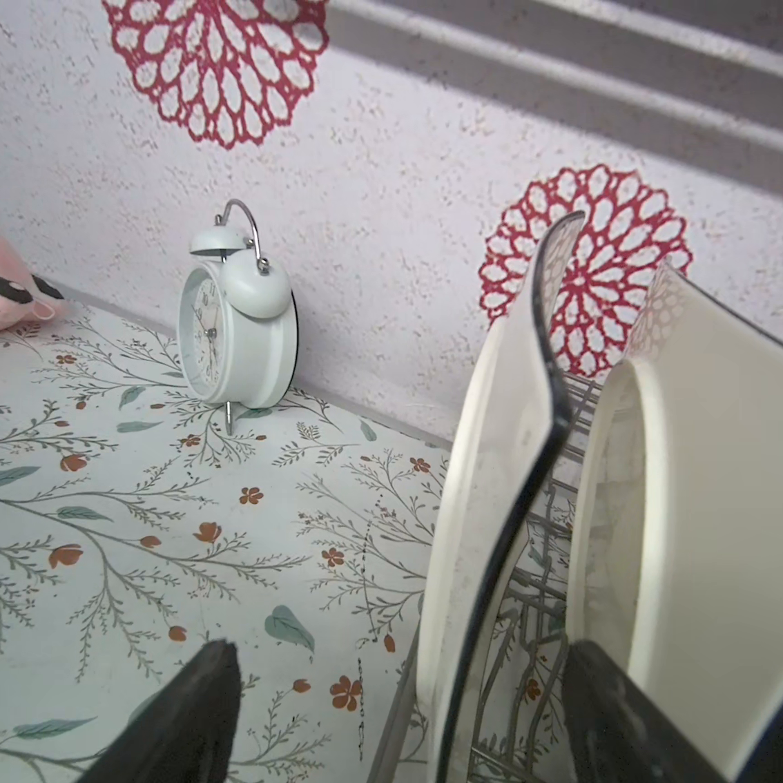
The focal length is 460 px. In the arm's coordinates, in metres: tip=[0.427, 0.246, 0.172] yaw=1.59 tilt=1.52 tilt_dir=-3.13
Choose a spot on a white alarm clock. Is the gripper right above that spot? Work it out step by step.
White alarm clock: at (239, 306)
Going straight down, the gripper lands: below the picture
Offset right in the picture ≈ -0.103 m
Offset up in the picture ≈ 0.252 m
Picture right, in the arm's axes = (cos(yaw), sin(yaw)) = (cos(1.59), sin(1.59)) = (-0.019, 1.000)
Picture up, in the arm's axes = (-sin(yaw), cos(yaw)) = (-1.000, -0.019)
Move = offset right * picture right + offset up * picture up = -0.103 * (-0.019, 1.000) + 0.252 * (-1.000, -0.019) = (-0.250, -0.108) m
New position = tip + move = (0.427, 0.246) + (-0.250, -0.108) = (0.177, 0.138) m
Length of the move = sqrt((-0.250)^2 + (-0.108)^2) = 0.272 m
Lined up (within 0.02 m)? 0.272 >= 0.02, so no
